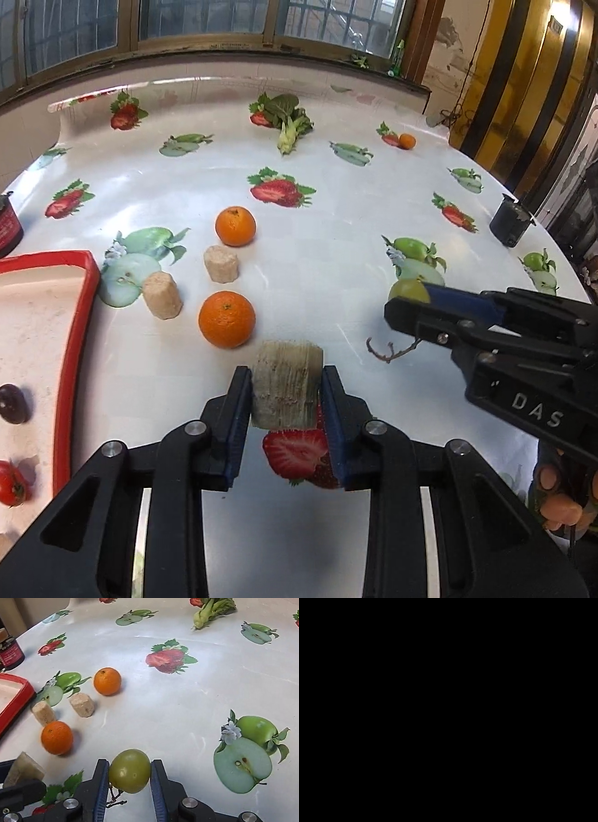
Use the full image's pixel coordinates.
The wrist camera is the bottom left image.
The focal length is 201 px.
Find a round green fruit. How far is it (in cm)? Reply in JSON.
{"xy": [130, 775], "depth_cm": 11.2}
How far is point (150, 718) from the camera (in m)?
0.218
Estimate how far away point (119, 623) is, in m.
0.410
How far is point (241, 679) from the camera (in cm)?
22.7
